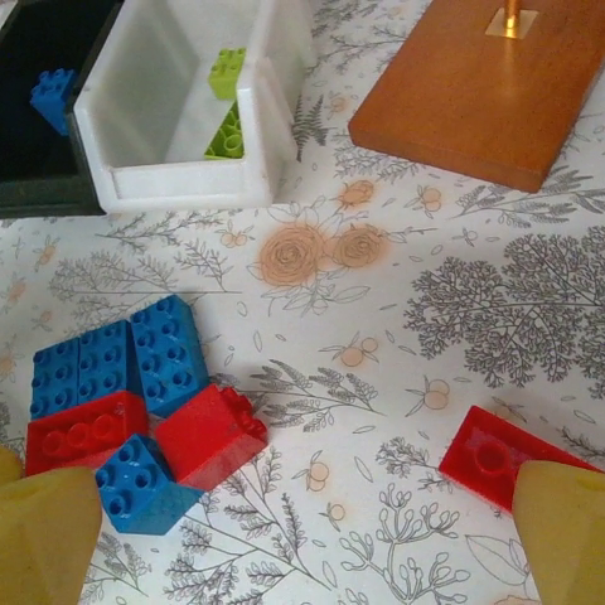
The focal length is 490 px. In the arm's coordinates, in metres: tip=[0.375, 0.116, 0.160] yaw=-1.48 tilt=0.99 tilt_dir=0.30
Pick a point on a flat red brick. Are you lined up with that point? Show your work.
Flat red brick: at (506, 460)
Where the gripper would land, going straight down: (407, 538)
Offset right in the picture ≈ 0.045 m
Offset up in the picture ≈ 0.025 m
Picture right, in the arm's axes = (cos(yaw), sin(yaw)) = (cos(-1.48), sin(-1.48)) = (0.091, -0.996)
Picture up, in the arm's axes = (-sin(yaw), cos(yaw)) = (0.996, 0.091)
Move = offset right * picture right + offset up * picture up = 0.045 * (0.091, -0.996) + 0.025 * (0.996, 0.091) = (0.029, -0.043) m
Goal = tip + move = (0.375, 0.116) + (0.029, -0.043) = (0.404, 0.073) m
Length of the move = sqrt(0.029^2 + (-0.043)^2) = 0.052 m
Lined up (within 0.02 m)? 0.052 >= 0.02, so no
